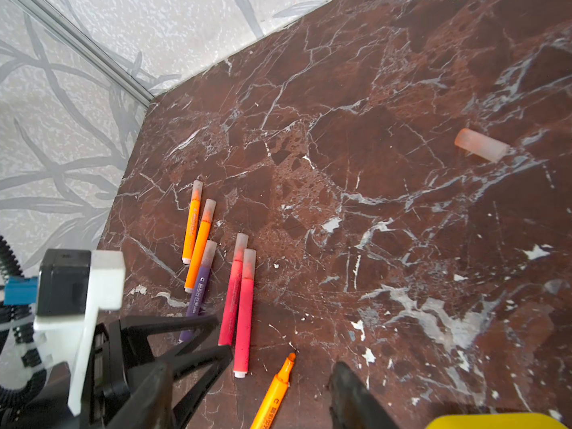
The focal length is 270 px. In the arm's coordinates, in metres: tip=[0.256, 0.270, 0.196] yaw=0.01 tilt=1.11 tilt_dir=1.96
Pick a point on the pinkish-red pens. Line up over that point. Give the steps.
Pinkish-red pens: pixel (233, 294)
Spot straight below the gripper: (380, 377)
Gap right in the image ≈ -0.146 m
Gap up in the image ≈ 0.086 m
Image right, in the arm's axes = (cos(yaw), sin(yaw)) = (cos(0.01), sin(0.01)) = (1.000, 0.010)
Image up, in the arm's axes = (-sin(yaw), cos(yaw)) = (-0.010, 1.000)
Move = gap right · image right + gap up · image up = -0.146 · (1.000, 0.010) + 0.086 · (-0.010, 1.000) = (-0.147, 0.085) m
Goal = tip + move = (0.256, 0.270) + (-0.147, 0.085) = (0.109, 0.355) m
Distance to move = √((-0.147)² + 0.085²) = 0.170 m
Lined up before moving (within 0.02 m)? 0.170 ≥ 0.02, so no
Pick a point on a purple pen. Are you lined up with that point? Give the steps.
Purple pen: pixel (199, 290)
Spot straight below the gripper: (380, 377)
Gap right in the image ≈ -0.205 m
Gap up in the image ≈ 0.101 m
Image right, in the arm's axes = (cos(yaw), sin(yaw)) = (cos(0.01), sin(0.01)) = (1.000, 0.010)
Image up, in the arm's axes = (-sin(yaw), cos(yaw)) = (-0.010, 1.000)
Move = gap right · image right + gap up · image up = -0.205 · (1.000, 0.010) + 0.101 · (-0.010, 1.000) = (-0.206, 0.099) m
Goal = tip + move = (0.256, 0.270) + (-0.206, 0.099) = (0.050, 0.369) m
Distance to move = √((-0.206)² + 0.099²) = 0.229 m
Lined up (within 0.02 m)? 0.229 ≥ 0.02, so no
